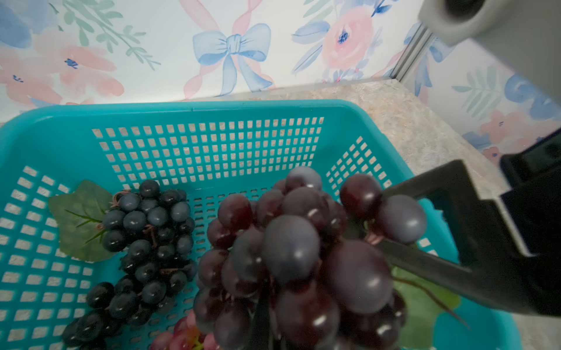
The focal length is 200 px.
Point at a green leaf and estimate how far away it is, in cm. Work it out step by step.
Pixel: (79, 207)
Edges: (79, 184), (82, 260)
Apparent span = √((82 − 79)² + (260 − 184)²) = 76 px
Actual span ≈ 6.9 cm
Depth = focal length × actual span ÷ apparent span = 200 × 6.9 ÷ 76 = 18.2 cm
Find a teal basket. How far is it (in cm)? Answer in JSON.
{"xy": [215, 150], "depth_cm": 23.8}
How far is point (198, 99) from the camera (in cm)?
39.2
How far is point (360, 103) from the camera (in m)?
0.453
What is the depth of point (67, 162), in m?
0.189
